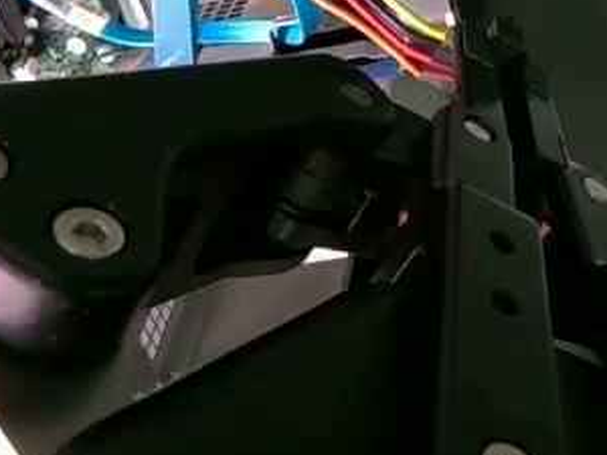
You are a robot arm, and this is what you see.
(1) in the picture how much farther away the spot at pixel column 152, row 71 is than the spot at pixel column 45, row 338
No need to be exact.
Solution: 23mm
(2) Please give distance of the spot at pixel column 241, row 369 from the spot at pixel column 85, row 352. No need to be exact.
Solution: 15mm
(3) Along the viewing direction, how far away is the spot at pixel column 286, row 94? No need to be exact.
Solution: 107mm
